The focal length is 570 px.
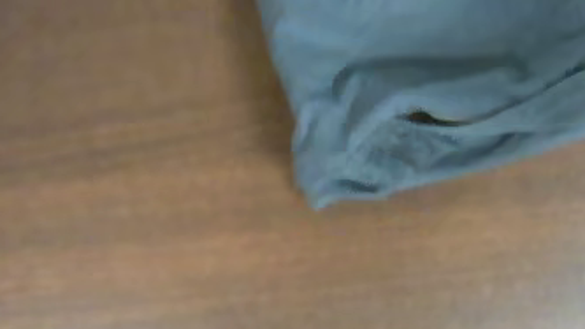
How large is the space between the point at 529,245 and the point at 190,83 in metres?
0.26

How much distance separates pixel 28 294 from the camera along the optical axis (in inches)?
15.63

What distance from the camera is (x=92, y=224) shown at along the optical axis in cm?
40.1

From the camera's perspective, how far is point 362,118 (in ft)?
1.11

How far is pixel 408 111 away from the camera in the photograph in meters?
0.34

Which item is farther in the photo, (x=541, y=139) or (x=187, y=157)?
(x=187, y=157)

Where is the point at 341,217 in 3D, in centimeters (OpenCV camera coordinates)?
(3.4, 3.7, 39.3)

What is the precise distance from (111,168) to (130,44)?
8.7cm

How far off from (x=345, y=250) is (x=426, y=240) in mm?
56

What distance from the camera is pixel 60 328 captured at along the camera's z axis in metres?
0.39

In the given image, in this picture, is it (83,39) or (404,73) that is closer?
(404,73)

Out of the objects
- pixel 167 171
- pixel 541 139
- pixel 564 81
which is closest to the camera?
pixel 564 81

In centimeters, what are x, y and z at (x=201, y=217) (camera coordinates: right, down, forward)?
(-6.3, 3.7, 39.8)

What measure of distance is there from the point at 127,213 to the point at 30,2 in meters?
0.17

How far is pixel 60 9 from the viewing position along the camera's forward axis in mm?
420

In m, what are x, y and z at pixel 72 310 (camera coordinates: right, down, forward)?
(-0.152, 0.101, 0.394)

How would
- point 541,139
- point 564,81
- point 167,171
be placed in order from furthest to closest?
point 167,171, point 541,139, point 564,81

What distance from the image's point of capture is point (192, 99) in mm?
408

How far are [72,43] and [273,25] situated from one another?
15.0 centimetres

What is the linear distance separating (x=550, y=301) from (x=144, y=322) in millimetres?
281

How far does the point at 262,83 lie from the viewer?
0.41 metres

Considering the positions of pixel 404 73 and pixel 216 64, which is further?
pixel 216 64

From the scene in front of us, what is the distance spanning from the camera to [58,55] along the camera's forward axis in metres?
0.42
